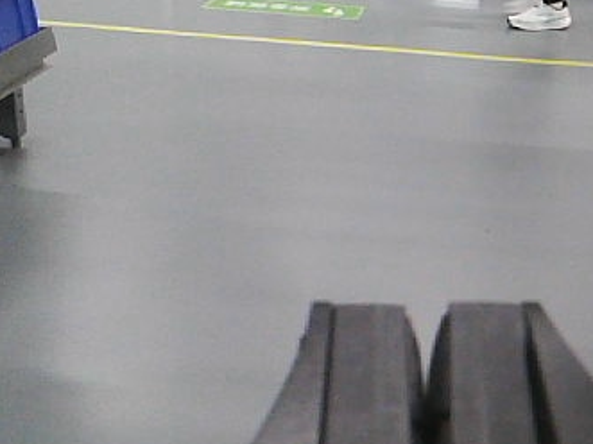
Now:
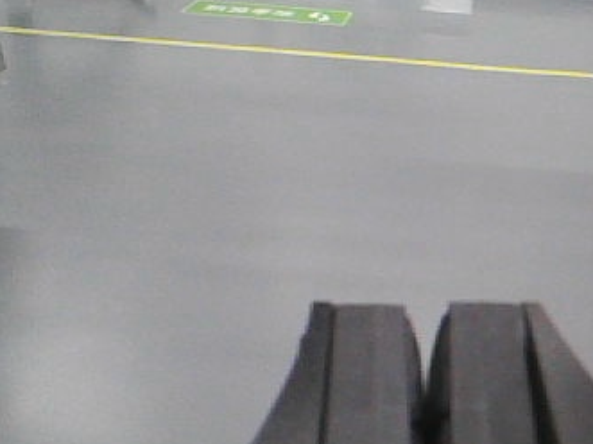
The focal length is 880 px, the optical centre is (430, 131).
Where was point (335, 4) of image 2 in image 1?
[348, 0]
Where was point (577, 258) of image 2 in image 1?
[575, 221]
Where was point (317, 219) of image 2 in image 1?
[338, 187]
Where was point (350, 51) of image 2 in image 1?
[363, 42]
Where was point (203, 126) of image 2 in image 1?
[230, 107]
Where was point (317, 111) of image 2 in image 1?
[335, 95]
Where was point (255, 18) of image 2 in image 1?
[273, 13]
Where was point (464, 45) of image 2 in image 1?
[471, 37]
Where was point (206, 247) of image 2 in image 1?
[239, 210]
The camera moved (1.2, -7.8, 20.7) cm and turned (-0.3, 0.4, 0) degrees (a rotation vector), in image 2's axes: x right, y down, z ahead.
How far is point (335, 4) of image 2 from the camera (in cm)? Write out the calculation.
In image 1: (348, 0)
Lens distortion: small
Corrected for the turn = (348, 0) rotated by (0.3, -0.4, 0) degrees = (342, -5)
Parallax in y = -5 − 4 = -9 px, too small to triangulate
Estimated depth ≈ 419.3 cm
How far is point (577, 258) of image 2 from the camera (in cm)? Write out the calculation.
In image 1: (575, 221)
Lens distortion: small
Corrected for the turn = (575, 221) rotated by (0.3, -0.4, 0) degrees = (569, 216)
Parallax in y = 216 − 258 = -42 px
Pixels from centre = 216 − 131 = 85 px
Depth = (focal length × move down − pixels from centre × move ahead) / parallax = (880 × (-7.8) − 85 × 20.7) / (-42) = (-6864 − 1759.5) / (-42) = -8623.5 / (-42) = 205.3 cm
